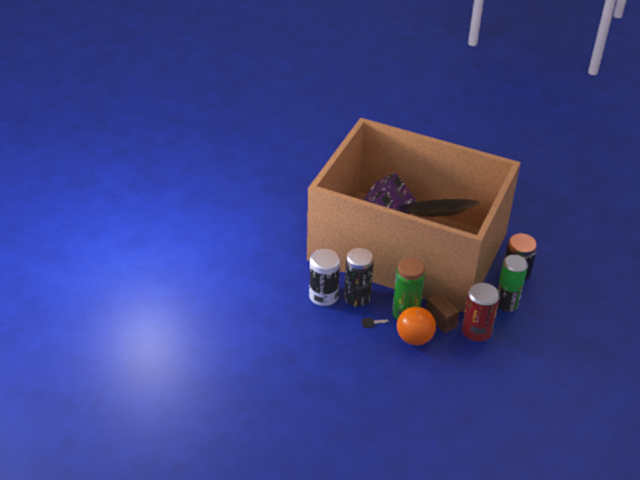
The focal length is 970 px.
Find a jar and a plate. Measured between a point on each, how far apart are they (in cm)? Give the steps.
Jar: pixel (408, 285), depth ≈ 206.7 cm
Plate: pixel (439, 206), depth ≈ 230.6 cm
Difference in the image plane ≈ 20.1 cm
Depth difference = 230.6 - 206.7 = 23.9 cm
Distance = √(difference in the image plane² + depth difference²) = √(20.1² + 23.9²) = 31.2 cm
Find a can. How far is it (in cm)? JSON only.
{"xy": [511, 282], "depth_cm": 211.6}
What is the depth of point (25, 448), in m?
1.881
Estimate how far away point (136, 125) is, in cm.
267.8
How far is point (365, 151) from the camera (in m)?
2.390
